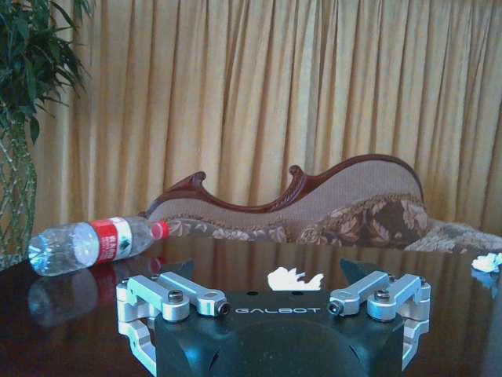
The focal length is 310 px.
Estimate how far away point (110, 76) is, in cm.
219.7
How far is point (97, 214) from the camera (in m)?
2.23
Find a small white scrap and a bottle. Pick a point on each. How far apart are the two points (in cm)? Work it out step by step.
Small white scrap: at (283, 279), depth ≈ 38.0 cm
Bottle: at (63, 249), depth ≈ 38.5 cm
Difference across the image ≈ 27.7 cm
Depth difference = 38.5 − 38.0 = 0.5 cm
Total distance = √(difference across the image² + depth difference²) = √(27.7² + 0.5²) = 27.7 cm
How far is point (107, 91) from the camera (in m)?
2.21
